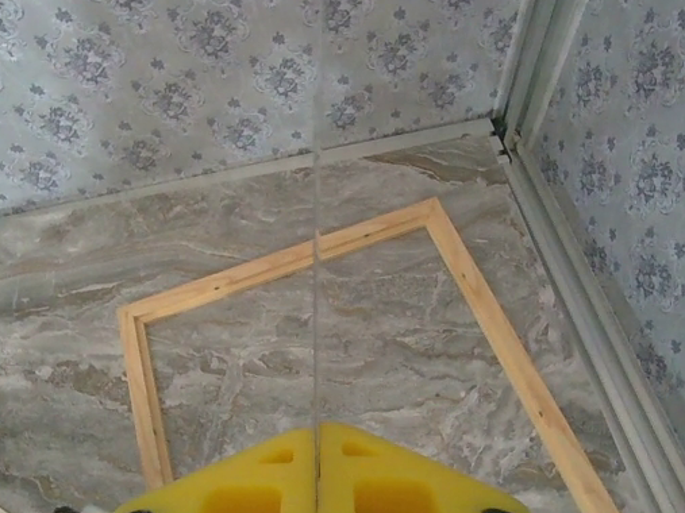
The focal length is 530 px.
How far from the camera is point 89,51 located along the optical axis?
454mm

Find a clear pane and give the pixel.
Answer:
(316,266)

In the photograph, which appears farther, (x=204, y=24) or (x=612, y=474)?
(x=204, y=24)

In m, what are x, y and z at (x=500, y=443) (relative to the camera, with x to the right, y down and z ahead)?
(0.129, 0.154, 0.441)

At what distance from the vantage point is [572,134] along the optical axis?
1.797ft

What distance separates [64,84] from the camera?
0.476 metres

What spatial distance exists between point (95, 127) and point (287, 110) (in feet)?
0.654

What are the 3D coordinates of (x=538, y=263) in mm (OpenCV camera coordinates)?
(189, 7, 522)

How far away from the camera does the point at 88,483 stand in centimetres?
43.7

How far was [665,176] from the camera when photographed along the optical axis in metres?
0.427

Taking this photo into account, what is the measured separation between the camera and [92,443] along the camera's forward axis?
0.454 metres

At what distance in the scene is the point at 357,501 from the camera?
0.071m

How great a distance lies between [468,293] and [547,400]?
115mm

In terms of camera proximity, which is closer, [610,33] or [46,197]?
[610,33]

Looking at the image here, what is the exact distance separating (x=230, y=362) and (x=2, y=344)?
0.775ft

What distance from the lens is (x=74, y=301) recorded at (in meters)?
0.524

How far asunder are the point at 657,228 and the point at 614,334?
0.331ft

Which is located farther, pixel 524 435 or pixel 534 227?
pixel 534 227
